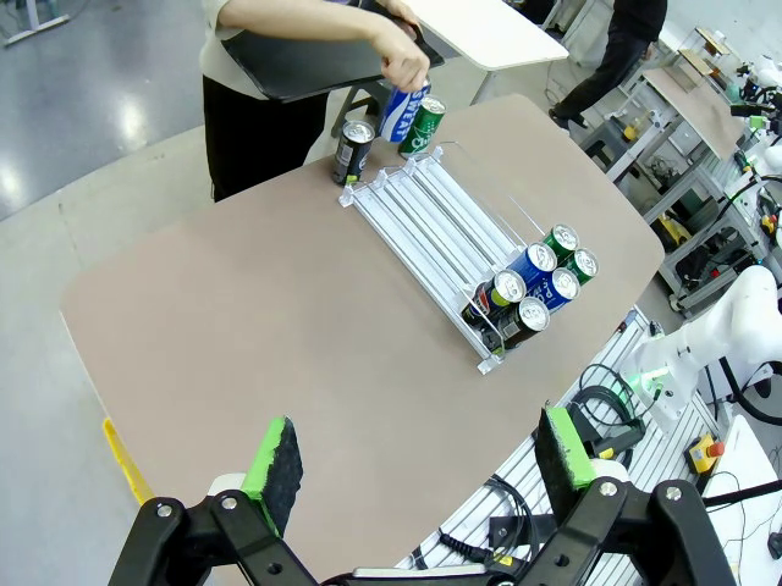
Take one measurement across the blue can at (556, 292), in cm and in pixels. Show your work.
Actual span ≈ 4.9 cm
Edges: (545, 276), (564, 303)
Apparent span = √((564 - 545)² + (303 - 276)²) = 33 px
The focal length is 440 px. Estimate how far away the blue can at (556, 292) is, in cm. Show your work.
Distance from the camera = focal length × actual span / apparent span = 440 × 4.9 / 33 = 65.3 cm
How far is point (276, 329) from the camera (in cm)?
61.2
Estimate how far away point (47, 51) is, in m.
1.79
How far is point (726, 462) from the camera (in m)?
0.85
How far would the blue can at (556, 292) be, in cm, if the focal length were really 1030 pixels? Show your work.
Distance from the camera = focal length × actual span / apparent span = 1030 × 4.9 / 33 = 152.9 cm
